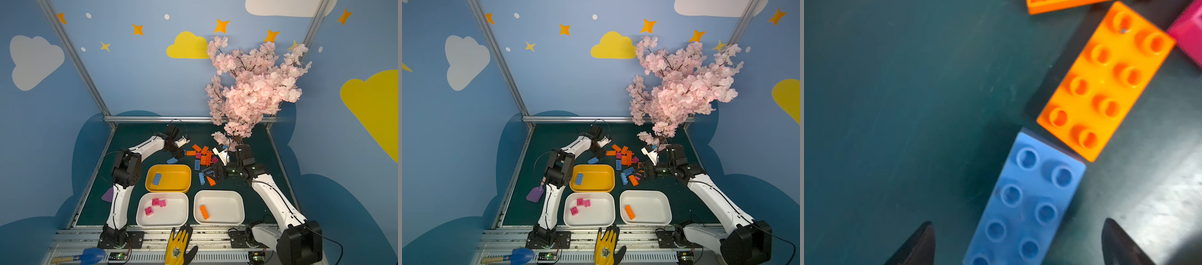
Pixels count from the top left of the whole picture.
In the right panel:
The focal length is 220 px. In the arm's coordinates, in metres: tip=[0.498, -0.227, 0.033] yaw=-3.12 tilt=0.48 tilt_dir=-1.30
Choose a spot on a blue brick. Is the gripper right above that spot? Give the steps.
Blue brick: at (1023, 210)
Where the gripper would land: (1017, 218)
Offset right in the picture ≈ 0.002 m
Offset up in the picture ≈ 0.004 m
Picture right, in the arm's axes = (cos(yaw), sin(yaw)) = (cos(-3.12), sin(-3.12)) = (-1.000, -0.022)
Picture up, in the arm's axes = (-sin(yaw), cos(yaw)) = (0.022, -1.000)
Move = offset right × picture right + offset up × picture up = 0.002 × (-1.000, -0.022) + 0.004 × (0.022, -1.000) = (-0.002, -0.004) m
Target = tip + move = (0.498, -0.227) + (-0.002, -0.004) = (0.496, -0.231) m
Distance to move = √((-0.002)² + (-0.004)²) = 0.004 m
Lined up (within 0.02 m)? 0.004 < 0.02, so yes
